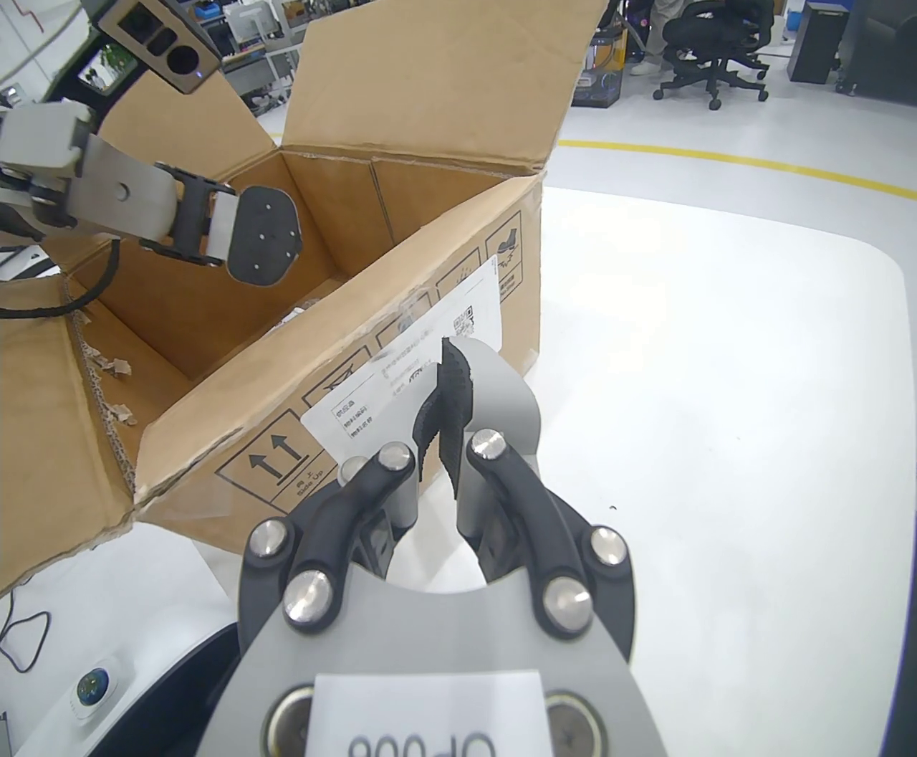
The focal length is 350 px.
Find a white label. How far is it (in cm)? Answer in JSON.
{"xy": [401, 345], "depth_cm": 16.0}
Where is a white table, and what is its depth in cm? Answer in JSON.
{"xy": [716, 358], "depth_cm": 27.2}
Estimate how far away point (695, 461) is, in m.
0.228
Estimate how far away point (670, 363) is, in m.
0.278
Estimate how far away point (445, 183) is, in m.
0.237
